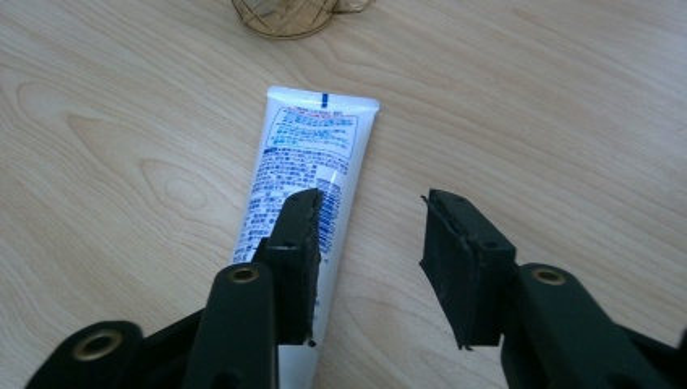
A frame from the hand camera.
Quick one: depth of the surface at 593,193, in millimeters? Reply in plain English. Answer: The surface at 593,193 is at a depth of 178 mm.
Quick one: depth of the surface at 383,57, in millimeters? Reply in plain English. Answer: The surface at 383,57 is at a depth of 217 mm.
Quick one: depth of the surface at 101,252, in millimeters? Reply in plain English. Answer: The surface at 101,252 is at a depth of 162 mm.
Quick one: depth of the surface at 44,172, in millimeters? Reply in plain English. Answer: The surface at 44,172 is at a depth of 180 mm.
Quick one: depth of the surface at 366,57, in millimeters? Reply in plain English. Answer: The surface at 366,57 is at a depth of 217 mm.
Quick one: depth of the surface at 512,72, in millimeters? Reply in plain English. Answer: The surface at 512,72 is at a depth of 213 mm.
